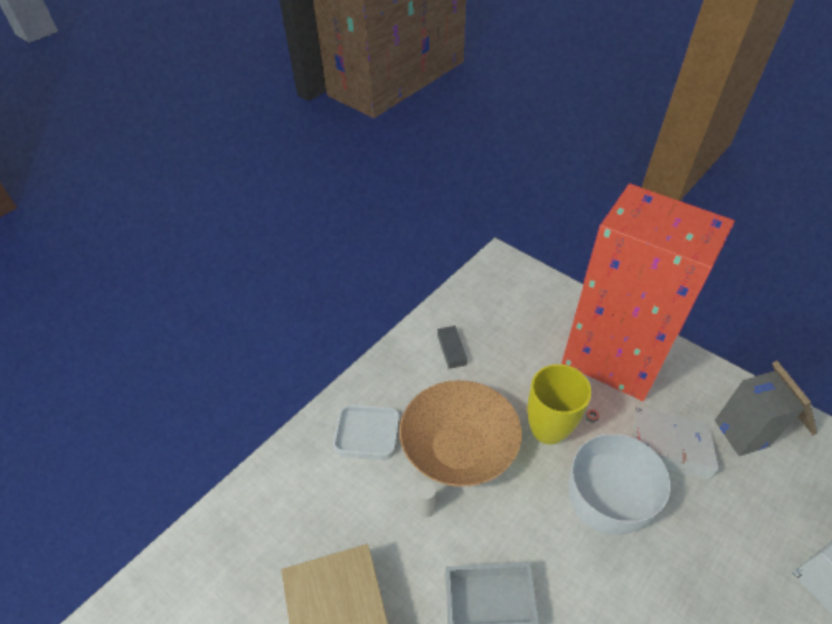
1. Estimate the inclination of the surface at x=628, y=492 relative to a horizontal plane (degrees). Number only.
0
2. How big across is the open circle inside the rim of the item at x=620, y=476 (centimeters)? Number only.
9.1
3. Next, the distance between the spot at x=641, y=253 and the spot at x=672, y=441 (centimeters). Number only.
21.4
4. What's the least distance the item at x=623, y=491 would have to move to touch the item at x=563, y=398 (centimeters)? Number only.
1.9
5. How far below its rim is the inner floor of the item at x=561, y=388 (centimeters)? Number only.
7.7
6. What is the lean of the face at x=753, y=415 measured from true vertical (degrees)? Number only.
0
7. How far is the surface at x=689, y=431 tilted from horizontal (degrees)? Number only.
20
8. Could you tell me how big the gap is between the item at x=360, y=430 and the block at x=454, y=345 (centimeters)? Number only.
8.7
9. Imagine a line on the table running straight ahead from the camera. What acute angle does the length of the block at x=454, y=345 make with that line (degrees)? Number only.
12
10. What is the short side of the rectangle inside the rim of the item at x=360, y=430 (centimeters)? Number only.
5.4
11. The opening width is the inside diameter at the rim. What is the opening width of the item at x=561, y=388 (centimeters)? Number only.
5.5
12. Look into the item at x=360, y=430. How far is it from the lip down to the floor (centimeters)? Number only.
0.9
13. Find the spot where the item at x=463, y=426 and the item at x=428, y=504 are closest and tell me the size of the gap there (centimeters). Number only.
0.7
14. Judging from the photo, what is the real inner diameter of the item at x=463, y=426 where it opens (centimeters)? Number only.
12.2
